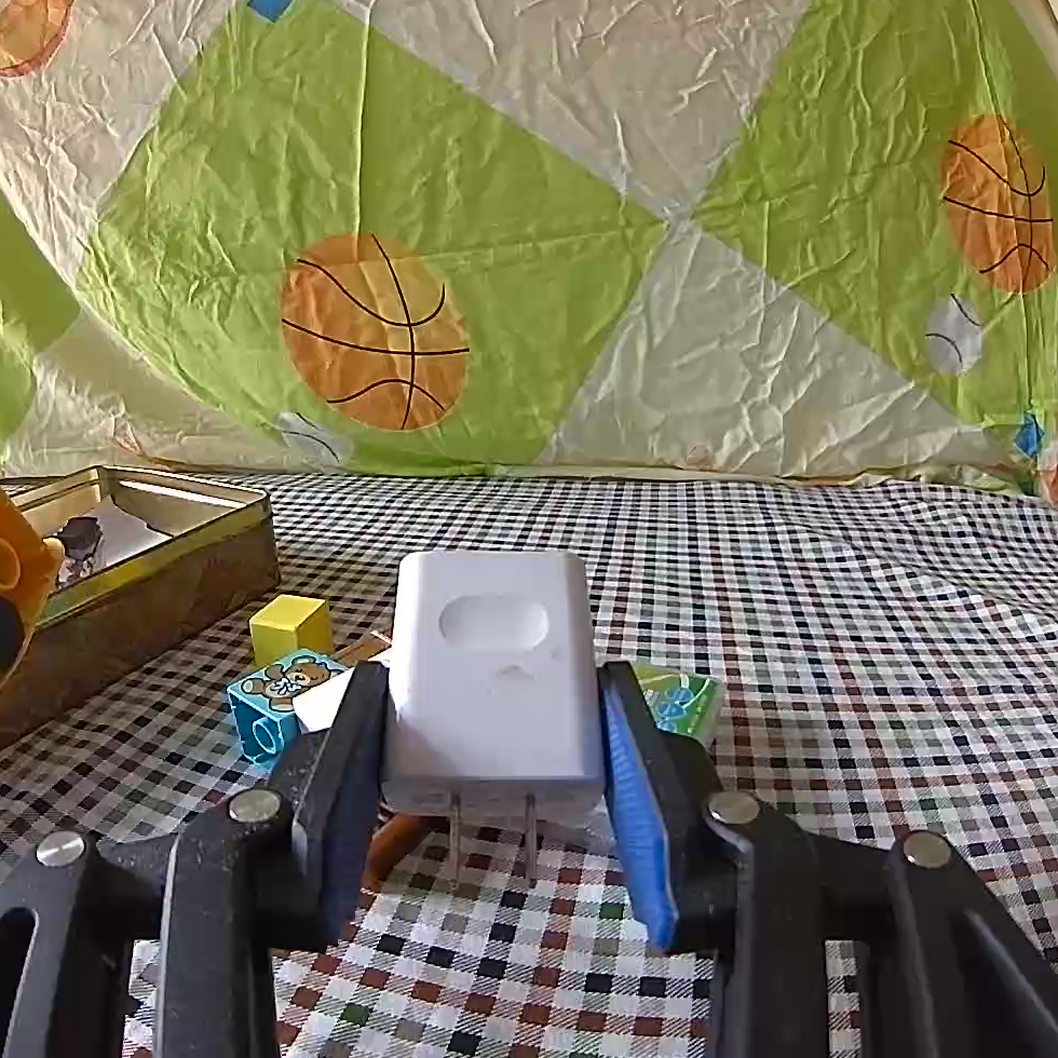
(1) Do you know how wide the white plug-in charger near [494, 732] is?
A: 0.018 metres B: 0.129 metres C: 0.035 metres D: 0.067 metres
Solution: C
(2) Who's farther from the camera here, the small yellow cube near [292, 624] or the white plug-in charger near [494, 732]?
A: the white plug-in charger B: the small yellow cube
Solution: B
